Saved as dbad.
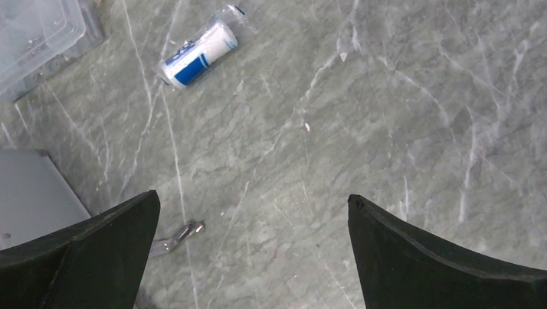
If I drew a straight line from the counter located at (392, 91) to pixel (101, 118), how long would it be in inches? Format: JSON {"result_in": 13.5}
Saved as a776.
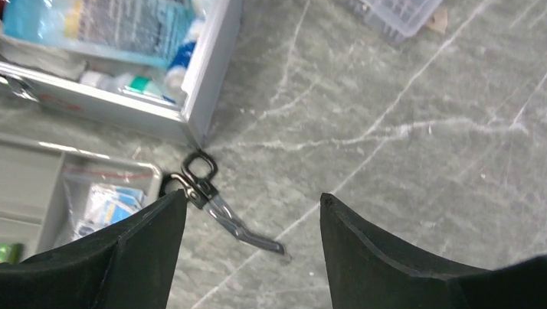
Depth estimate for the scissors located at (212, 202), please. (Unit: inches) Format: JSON {"result_in": 12.9}
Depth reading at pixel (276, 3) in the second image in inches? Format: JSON {"result_in": 14.7}
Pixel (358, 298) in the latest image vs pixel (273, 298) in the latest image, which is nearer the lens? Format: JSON {"result": "pixel (358, 298) in the latest image"}
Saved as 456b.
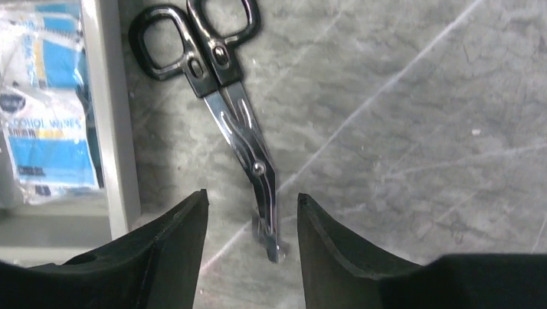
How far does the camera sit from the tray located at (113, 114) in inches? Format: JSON {"result_in": 5.5}
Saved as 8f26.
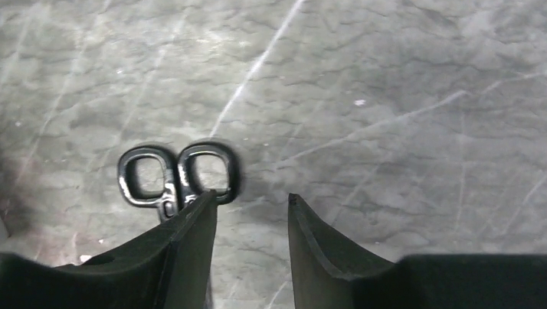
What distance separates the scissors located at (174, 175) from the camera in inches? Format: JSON {"result_in": 6.7}
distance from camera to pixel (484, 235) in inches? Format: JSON {"result_in": 6.6}
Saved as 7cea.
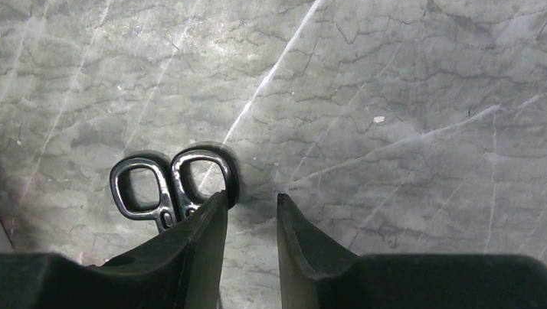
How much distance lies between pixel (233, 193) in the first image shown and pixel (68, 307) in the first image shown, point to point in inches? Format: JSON {"result_in": 10.7}
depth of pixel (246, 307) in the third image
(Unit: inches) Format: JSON {"result_in": 7.8}
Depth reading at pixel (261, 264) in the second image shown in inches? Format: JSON {"result_in": 12.8}
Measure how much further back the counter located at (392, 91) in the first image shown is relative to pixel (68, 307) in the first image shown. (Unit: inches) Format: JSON {"result_in": 8.7}
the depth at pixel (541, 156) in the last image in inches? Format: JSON {"result_in": 5.5}
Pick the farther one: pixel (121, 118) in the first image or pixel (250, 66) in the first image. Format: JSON {"result": "pixel (121, 118) in the first image"}
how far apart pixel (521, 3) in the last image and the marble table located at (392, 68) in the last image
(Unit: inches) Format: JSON {"result_in": 2.0}
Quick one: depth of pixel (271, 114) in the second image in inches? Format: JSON {"result_in": 13.8}
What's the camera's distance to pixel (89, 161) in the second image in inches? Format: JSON {"result_in": 12.2}
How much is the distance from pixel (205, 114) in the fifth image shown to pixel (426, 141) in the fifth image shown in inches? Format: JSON {"result_in": 3.8}
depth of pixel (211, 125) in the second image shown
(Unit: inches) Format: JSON {"result_in": 13.4}
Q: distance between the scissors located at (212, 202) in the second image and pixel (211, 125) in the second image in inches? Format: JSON {"result_in": 3.1}
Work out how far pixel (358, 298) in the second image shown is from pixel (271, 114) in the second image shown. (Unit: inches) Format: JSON {"result_in": 10.9}
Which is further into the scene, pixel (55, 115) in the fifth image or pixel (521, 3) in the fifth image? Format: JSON {"result": "pixel (55, 115) in the fifth image"}
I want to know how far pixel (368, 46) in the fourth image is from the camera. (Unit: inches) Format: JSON {"result_in": 5.9}
